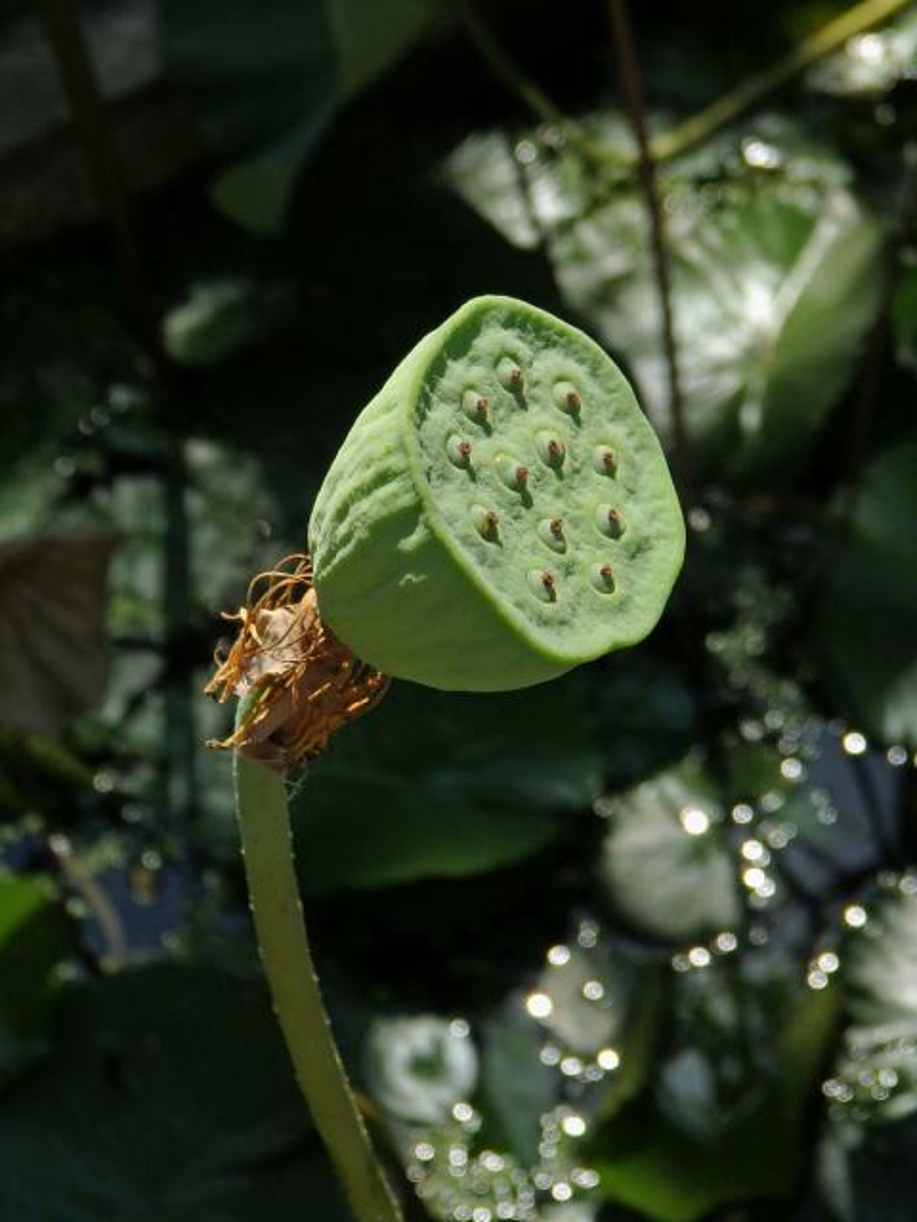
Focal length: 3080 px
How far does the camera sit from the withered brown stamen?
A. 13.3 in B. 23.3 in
B. 23.3 in
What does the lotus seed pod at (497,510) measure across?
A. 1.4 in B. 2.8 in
B. 2.8 in
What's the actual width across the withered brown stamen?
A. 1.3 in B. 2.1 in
A. 1.3 in
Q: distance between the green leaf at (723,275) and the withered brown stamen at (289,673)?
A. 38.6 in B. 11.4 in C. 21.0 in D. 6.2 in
C. 21.0 in
